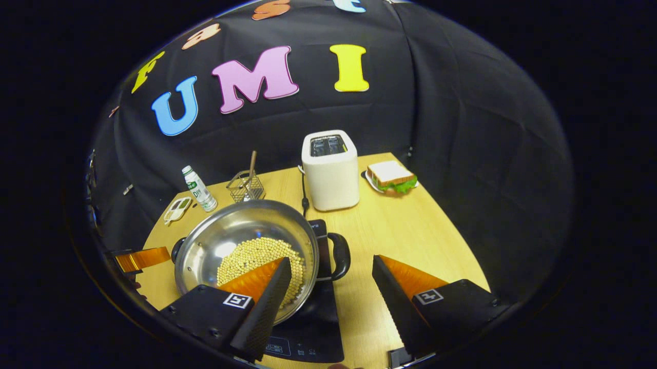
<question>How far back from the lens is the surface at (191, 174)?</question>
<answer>41.9 centimeters</answer>
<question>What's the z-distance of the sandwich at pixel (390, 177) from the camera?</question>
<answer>42.6 centimeters</answer>
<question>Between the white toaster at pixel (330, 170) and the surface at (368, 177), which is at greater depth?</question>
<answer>the surface at (368, 177)</answer>
